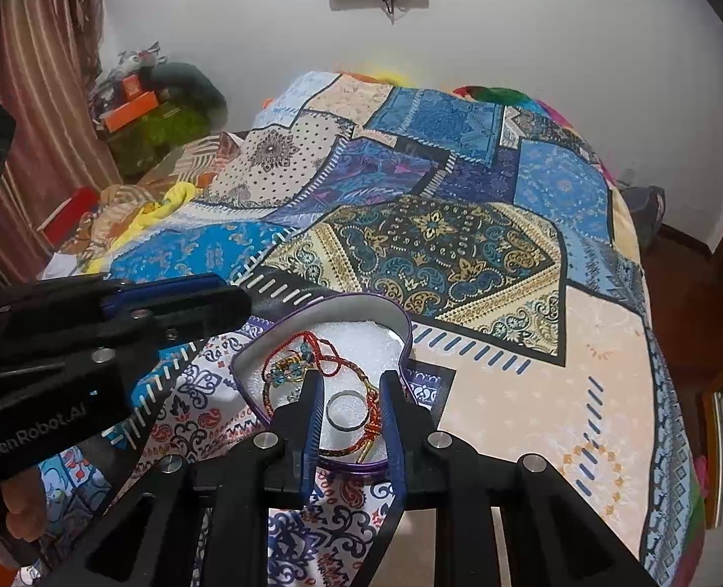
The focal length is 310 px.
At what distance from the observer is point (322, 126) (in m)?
0.534

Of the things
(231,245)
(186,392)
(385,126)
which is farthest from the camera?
(385,126)

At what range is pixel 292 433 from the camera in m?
0.080

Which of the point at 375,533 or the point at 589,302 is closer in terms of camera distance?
the point at 375,533

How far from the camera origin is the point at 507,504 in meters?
0.061

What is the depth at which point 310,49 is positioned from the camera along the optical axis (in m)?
1.090

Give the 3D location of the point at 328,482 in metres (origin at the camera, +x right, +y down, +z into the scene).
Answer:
(-0.016, 0.097, 0.139)

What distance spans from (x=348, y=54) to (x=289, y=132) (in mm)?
930

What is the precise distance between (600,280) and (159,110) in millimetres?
1718

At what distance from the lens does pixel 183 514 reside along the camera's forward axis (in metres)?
0.050

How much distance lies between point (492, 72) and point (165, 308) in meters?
1.432

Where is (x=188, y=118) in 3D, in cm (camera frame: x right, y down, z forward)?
(-89.8, -94.1, 128.7)

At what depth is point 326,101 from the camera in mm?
565

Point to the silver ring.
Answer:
(345, 411)

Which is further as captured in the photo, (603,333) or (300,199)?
(300,199)

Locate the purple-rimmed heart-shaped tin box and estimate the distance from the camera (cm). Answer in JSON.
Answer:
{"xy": [403, 331], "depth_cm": 17.1}

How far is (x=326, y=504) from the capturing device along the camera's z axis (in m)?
0.128

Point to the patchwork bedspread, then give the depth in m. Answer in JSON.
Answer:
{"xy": [458, 243], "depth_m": 0.240}

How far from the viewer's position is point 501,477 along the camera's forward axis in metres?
0.065

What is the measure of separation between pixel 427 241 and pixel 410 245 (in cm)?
1.5
